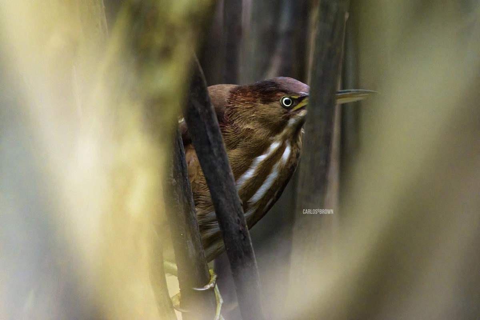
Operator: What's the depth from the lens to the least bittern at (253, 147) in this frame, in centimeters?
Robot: 40
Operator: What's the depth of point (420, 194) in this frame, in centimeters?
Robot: 31
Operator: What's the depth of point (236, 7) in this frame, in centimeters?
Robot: 36
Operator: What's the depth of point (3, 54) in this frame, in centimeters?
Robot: 26
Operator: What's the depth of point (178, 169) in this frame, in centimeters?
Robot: 28
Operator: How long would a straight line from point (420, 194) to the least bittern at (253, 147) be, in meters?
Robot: 0.12
